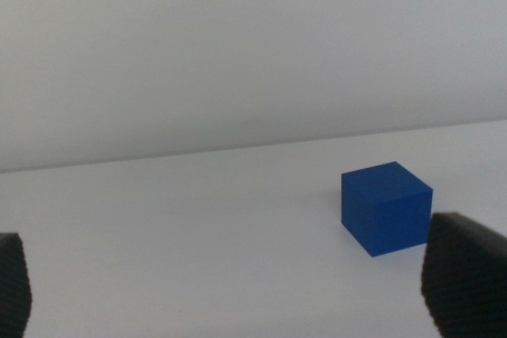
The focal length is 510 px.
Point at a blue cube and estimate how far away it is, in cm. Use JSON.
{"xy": [387, 197], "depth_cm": 38.8}
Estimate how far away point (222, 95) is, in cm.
62.2
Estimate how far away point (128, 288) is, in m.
0.400
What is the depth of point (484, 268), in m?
0.095
